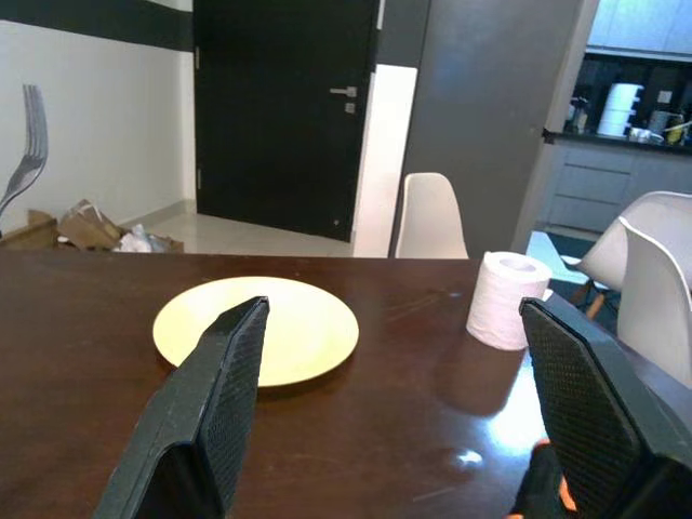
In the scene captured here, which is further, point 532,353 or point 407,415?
point 407,415

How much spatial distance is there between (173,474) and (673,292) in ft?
3.40

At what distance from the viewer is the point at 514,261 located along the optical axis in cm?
51.9

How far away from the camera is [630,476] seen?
6.6 centimetres

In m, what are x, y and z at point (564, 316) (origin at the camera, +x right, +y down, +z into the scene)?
(0.046, 0.013, 0.092)

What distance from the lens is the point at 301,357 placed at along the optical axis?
0.44m

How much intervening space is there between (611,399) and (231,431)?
0.214 ft

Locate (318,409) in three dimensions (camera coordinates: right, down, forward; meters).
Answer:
(-0.028, 0.137, 0.382)

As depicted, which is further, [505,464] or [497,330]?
[497,330]

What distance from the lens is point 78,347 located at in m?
0.42

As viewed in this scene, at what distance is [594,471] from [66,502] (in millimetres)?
329

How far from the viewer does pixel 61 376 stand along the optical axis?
385 millimetres

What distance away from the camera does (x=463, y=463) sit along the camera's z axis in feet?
1.12

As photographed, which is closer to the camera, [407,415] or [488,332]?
[407,415]

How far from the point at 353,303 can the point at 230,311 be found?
48.4cm

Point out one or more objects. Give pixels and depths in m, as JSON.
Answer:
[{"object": "plate", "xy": [306, 330], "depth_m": 0.494}]

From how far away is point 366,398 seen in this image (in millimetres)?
402

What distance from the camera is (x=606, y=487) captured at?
0.07 metres
